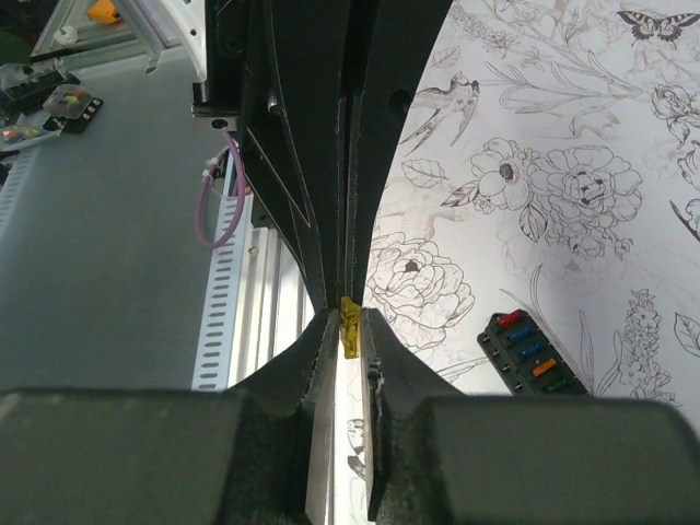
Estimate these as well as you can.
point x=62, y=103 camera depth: 660 mm
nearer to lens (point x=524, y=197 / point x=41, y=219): point x=524, y=197
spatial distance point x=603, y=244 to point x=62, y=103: 772 mm
